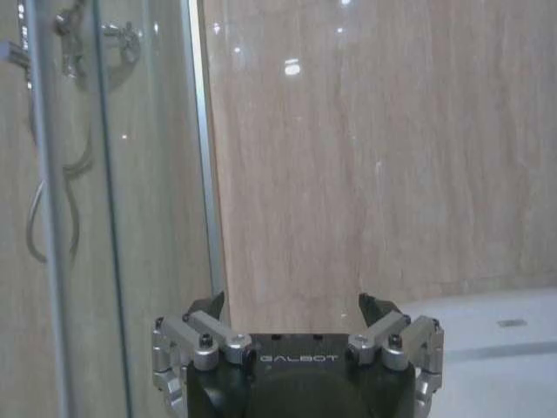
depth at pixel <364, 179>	69.5 cm
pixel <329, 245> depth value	71.0 cm
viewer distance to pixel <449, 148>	66.7 cm
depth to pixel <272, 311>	72.8 cm
